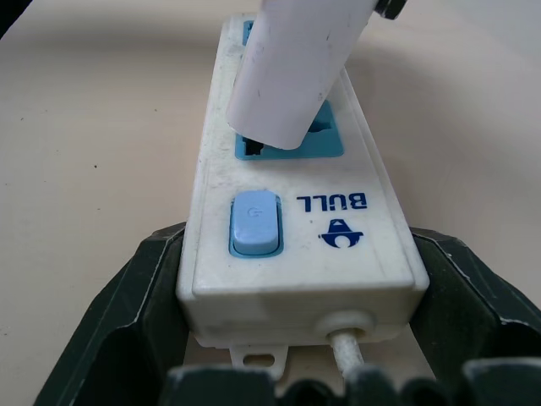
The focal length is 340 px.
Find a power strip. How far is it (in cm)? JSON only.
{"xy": [308, 258], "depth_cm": 7.4}
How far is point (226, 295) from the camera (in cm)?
7.0
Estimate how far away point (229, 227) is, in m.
0.08
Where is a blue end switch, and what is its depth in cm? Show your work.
Pixel: (254, 215)
Edge pixels: (232, 222), (278, 222)
Apparent size = 278 − 232 = 46 px
Actual size ≈ 1.1 cm
Depth = focal length × actual size ÷ apparent size = 340 × 1.1 ÷ 46 = 8.1 cm
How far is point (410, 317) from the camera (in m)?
0.08
